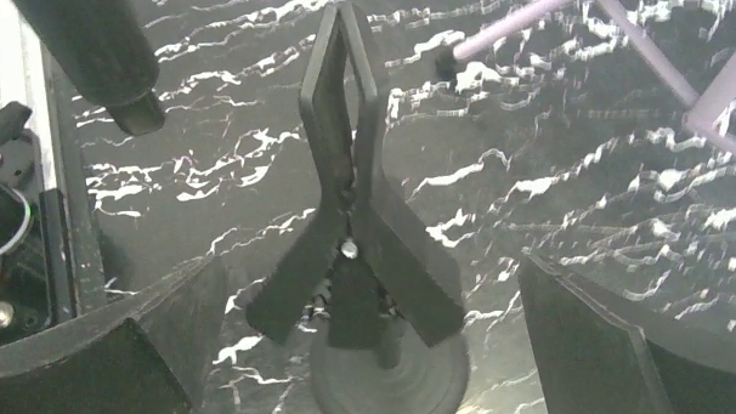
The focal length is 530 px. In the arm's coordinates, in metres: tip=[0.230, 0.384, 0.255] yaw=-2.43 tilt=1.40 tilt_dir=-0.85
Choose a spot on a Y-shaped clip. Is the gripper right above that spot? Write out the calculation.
Y-shaped clip: pixel (351, 204)
Going straight down, the gripper lands at: (374, 264)
Offset right in the picture ~ -0.003 m
Offset up in the picture ~ -0.003 m
Picture right, in the arm's axes = (cos(yaw), sin(yaw)) = (cos(-2.43), sin(-2.43)) = (-0.757, -0.653)
Picture up, in the arm's axes = (-sin(yaw), cos(yaw)) = (0.653, -0.757)
Move = offset right * picture right + offset up * picture up = -0.003 * (-0.757, -0.653) + (-0.003) * (0.653, -0.757) = (0.000, 0.004) m
Target = tip + move = (0.230, 0.384) + (0.000, 0.004) = (0.230, 0.388) m
Distance to move = sqrt(0.000**2 + 0.004**2) = 0.004 m
Lined up (within 0.02 m)? 0.004 < 0.02, so yes
